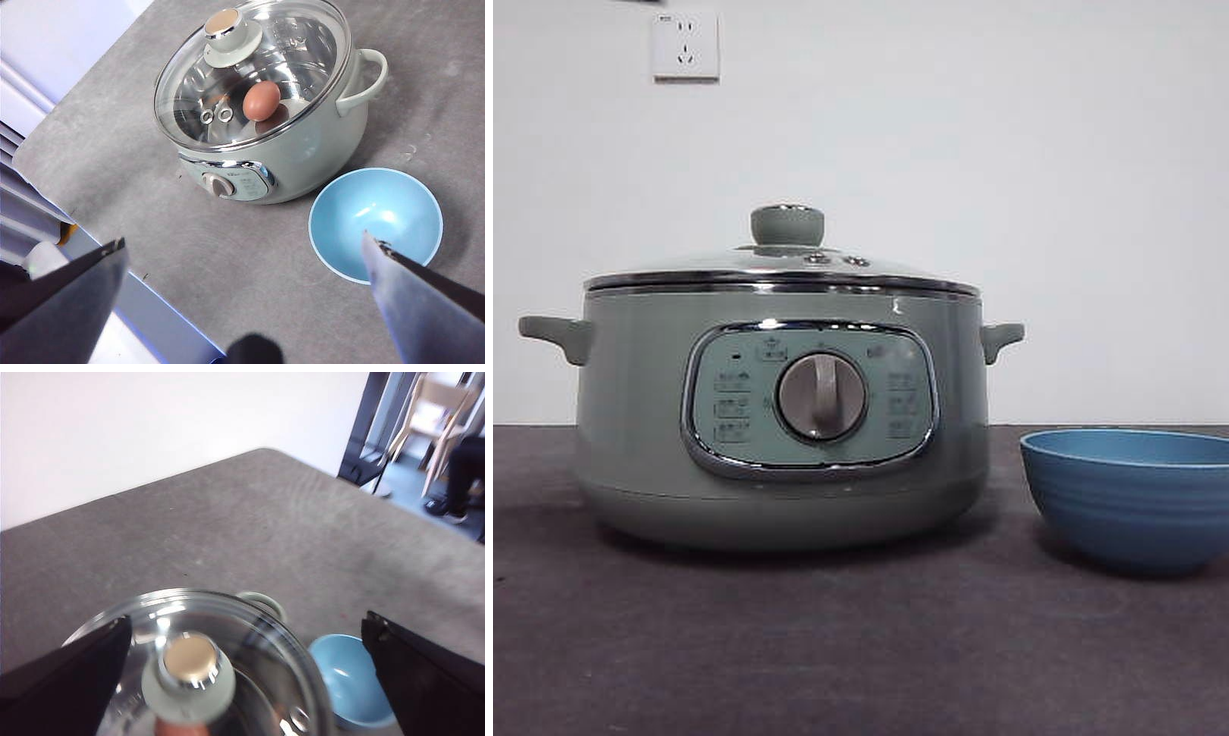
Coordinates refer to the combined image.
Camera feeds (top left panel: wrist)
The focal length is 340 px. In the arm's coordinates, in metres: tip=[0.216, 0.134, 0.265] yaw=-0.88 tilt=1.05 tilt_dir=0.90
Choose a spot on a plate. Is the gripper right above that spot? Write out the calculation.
Plate: at (375, 224)
Spot straight below the gripper: (336, 360)
Offset right in the picture: about 0.063 m
Offset up in the picture: about 0.125 m
Picture right, in the arm's axes = (cos(yaw), sin(yaw)) = (cos(-0.88), sin(-0.88)) = (0.637, -0.771)
Picture up, in the arm's axes = (-sin(yaw), cos(yaw)) = (0.771, 0.637)
Move = offset right * picture right + offset up * picture up = 0.063 * (0.637, -0.771) + 0.125 * (0.771, 0.637) = (0.137, 0.031) m
New position = tip + move = (0.216, 0.134) + (0.137, 0.031) = (0.353, 0.165) m
Length of the move = sqrt(0.137^2 + 0.031^2) = 0.140 m
Lined up (within 0.02 m)? 0.140 >= 0.02, so no
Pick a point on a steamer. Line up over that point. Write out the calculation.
Steamer: at (318, 159)
Spot straight below the gripper: (336, 360)
Offset right in the picture: about 0.018 m (measured in the arm's xy plane; from this camera angle, the point appears left of the landing spot)
Offset up in the picture: about 0.177 m
Picture right, in the arm's axes = (cos(yaw), sin(yaw)) = (cos(-0.88), sin(-0.88)) = (0.637, -0.771)
Picture up, in the arm's axes = (-sin(yaw), cos(yaw)) = (0.771, 0.637)
Move = offset right * picture right + offset up * picture up = 0.018 * (0.637, -0.771) + 0.177 * (0.771, 0.637) = (0.148, 0.099) m
New position = tip + move = (0.216, 0.134) + (0.148, 0.099) = (0.364, 0.233) m
Length of the move = sqrt(0.148^2 + 0.099^2) = 0.178 m
Already lined up (within 0.02 m)? 0.178 >= 0.02, so no
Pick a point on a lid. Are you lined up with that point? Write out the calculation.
Lid: at (303, 45)
Spot straight below the gripper: (336, 360)
Offset right in the picture: about 0.024 m (measured in the arm's xy plane; from this camera angle, the point appears left of the landing spot)
Offset up in the picture: about 0.332 m
Picture right, in the arm's axes = (cos(yaw), sin(yaw)) = (cos(-0.88), sin(-0.88)) = (0.637, -0.771)
Picture up, in the arm's axes = (-sin(yaw), cos(yaw)) = (0.771, 0.637)
Move = offset right * picture right + offset up * picture up = 0.024 * (0.637, -0.771) + 0.332 * (0.771, 0.637) = (0.271, 0.193) m
New position = tip + move = (0.216, 0.134) + (0.271, 0.193) = (0.487, 0.327) m
Length of the move = sqrt(0.271^2 + 0.193^2) = 0.333 m
Lined up (within 0.02 m)? 0.333 >= 0.02, so no
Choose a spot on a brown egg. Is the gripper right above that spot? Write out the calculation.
Brown egg: at (261, 101)
Spot straight below the gripper: (336, 360)
Offset right in the picture: about -0.038 m
Offset up in the picture: about 0.276 m
Picture right, in the arm's axes = (cos(yaw), sin(yaw)) = (cos(-0.88), sin(-0.88)) = (0.637, -0.771)
Picture up, in the arm's axes = (-sin(yaw), cos(yaw)) = (0.771, 0.637)
Move = offset right * picture right + offset up * picture up = -0.038 * (0.637, -0.771) + 0.276 * (0.771, 0.637) = (0.189, 0.205) m
New position = tip + move = (0.216, 0.134) + (0.189, 0.205) = (0.405, 0.339) m
Length of the move = sqrt(0.189^2 + 0.205^2) = 0.279 m
Lined up (within 0.02 m)? 0.279 >= 0.02, so no
